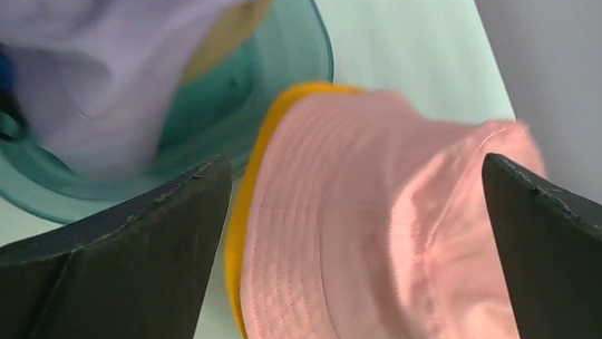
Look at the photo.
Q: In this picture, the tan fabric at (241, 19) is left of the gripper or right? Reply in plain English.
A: Left, judging by the image.
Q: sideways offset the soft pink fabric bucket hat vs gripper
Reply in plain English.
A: Looks like 0.6 cm right.
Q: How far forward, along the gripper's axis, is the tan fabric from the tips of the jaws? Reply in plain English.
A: 18.4 cm.
